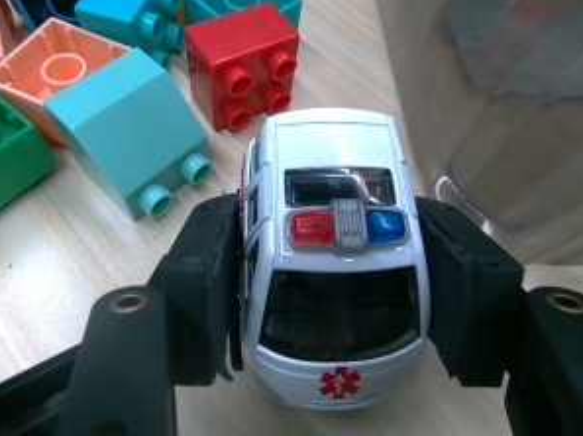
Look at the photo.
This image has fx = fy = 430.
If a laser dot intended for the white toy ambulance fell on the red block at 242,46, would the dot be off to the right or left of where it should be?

left

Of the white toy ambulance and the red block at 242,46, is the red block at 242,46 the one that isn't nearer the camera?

yes

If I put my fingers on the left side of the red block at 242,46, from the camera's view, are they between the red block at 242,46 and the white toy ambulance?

no

